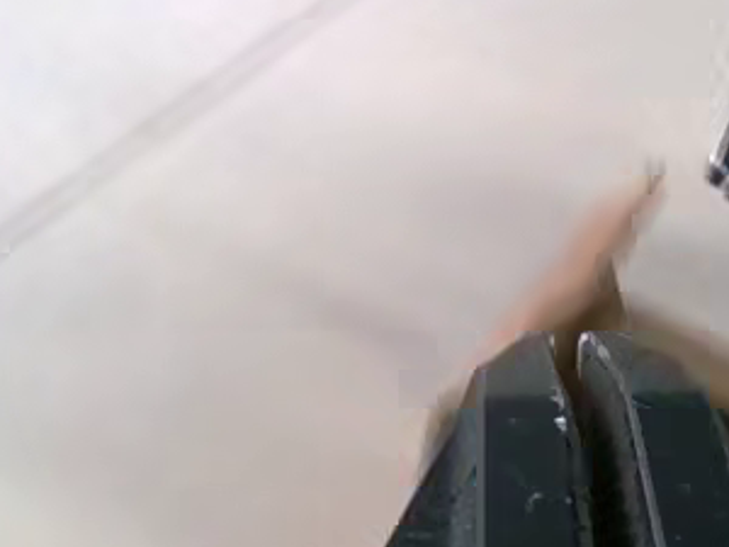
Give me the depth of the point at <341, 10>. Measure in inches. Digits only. 13.7
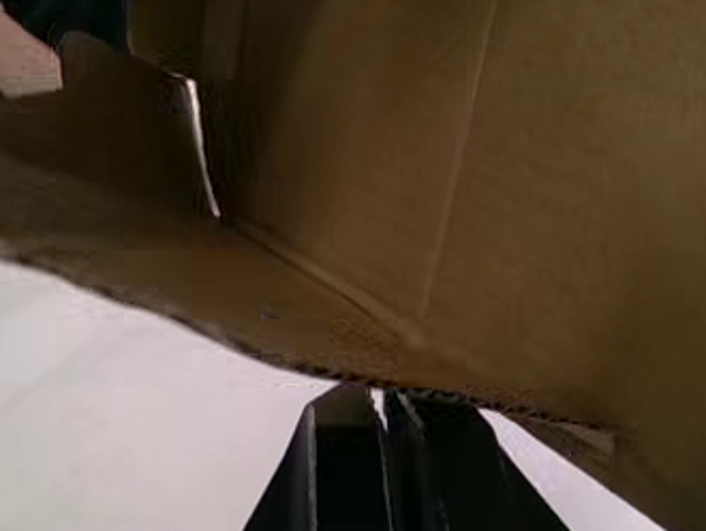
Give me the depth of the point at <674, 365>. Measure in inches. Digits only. 3.5
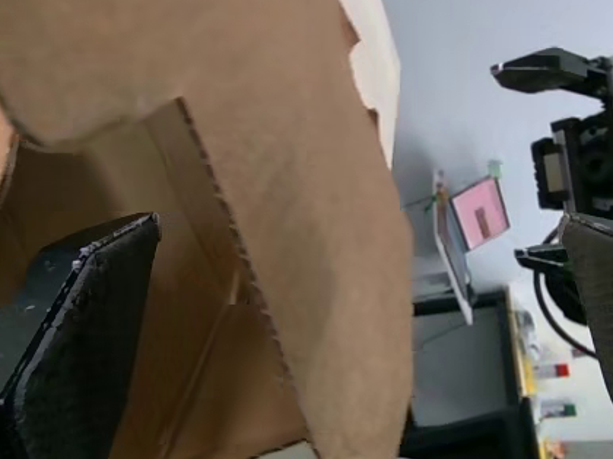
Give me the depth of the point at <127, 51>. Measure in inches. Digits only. 2.6
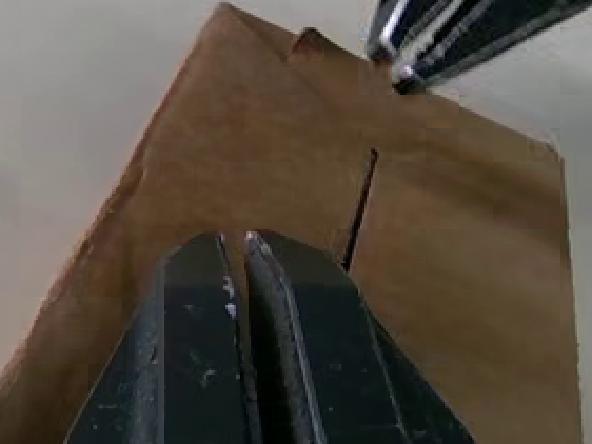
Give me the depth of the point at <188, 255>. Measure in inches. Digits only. 3.2
